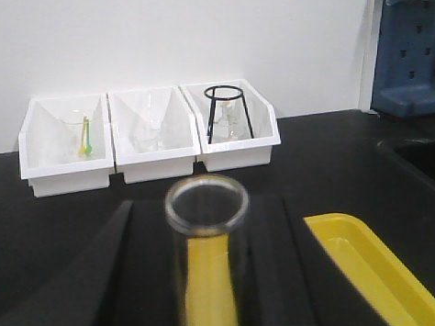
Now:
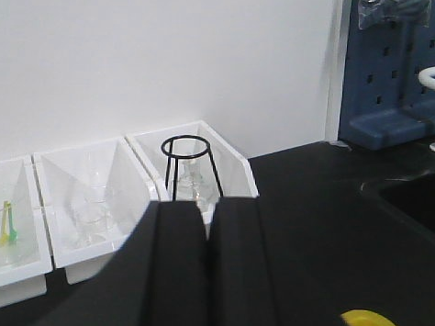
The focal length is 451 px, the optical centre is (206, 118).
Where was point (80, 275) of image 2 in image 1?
[133, 177]
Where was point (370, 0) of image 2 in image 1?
out of view
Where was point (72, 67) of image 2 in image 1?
[140, 25]
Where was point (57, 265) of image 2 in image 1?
[117, 163]
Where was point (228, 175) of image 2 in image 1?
[258, 120]
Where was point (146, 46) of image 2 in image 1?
[200, 12]
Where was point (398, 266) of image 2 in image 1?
[390, 197]
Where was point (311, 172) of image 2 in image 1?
[337, 130]
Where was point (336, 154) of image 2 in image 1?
[365, 119]
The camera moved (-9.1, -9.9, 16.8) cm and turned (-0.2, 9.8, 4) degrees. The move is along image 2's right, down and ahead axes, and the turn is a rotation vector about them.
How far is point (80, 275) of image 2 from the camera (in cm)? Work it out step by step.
Same point in image 1: (133, 177)
Lens distortion: small
Corrected for the turn = (133, 177) rotated by (0.2, -9.8, -4) degrees = (55, 186)
Shift in y = 186 − 275 = -89 px
Pixels from centre = 186 − 118 = 68 px
Depth = (focal length × move down − pixels from centre × move ahead) ÷ shift = (451 × (-9.9) − 68 × 16.8) ÷ (-89) = (-4464.9 − 1142.4) ÷ (-89) = -5607.3 ÷ (-89) = 63.0 cm
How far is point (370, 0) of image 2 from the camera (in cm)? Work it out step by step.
Same point in image 1: out of view, so can't triangulate
Estimated depth ≈ 84.2 cm
